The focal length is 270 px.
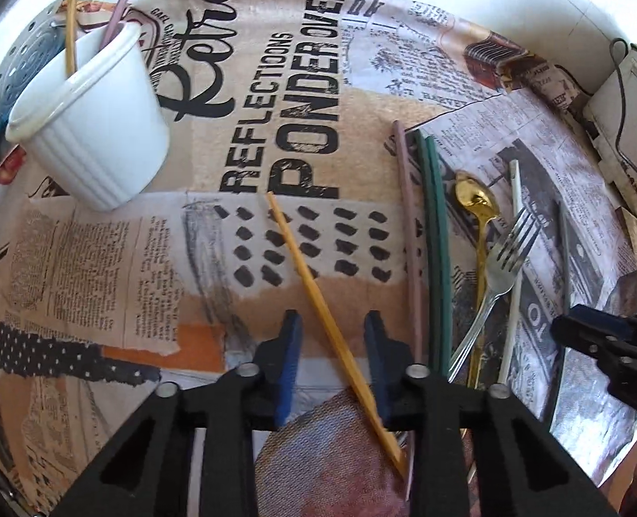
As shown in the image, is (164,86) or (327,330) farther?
(164,86)

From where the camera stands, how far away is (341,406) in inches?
4.61

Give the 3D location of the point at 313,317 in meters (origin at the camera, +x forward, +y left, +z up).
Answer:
(0.130, 0.003, -0.028)

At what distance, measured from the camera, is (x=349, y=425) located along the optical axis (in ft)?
0.38

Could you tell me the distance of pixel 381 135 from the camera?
0.17 meters

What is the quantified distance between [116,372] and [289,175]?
0.498 ft

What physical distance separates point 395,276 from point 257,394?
95 mm

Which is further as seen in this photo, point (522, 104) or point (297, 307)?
point (522, 104)

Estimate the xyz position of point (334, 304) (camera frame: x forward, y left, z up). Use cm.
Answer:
(13.3, -0.8, -2.2)

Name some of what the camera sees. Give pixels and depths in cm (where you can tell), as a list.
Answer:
- printed tablecloth [110, 249]: 13.1 cm
- perforated metal strainer [22, 62]
- white ribbed cup [93, 128]
- yellow chopstick [309, 284]: 13.3 cm

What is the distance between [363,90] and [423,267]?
0.15m

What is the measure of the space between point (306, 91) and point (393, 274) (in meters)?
0.15

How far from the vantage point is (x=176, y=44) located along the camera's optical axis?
0.670 ft

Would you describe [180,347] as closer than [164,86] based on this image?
Yes

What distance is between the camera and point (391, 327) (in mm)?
132

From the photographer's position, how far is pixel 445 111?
0.19m

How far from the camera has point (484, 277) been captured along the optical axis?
5.40 inches

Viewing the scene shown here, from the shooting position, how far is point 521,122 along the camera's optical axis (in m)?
0.21
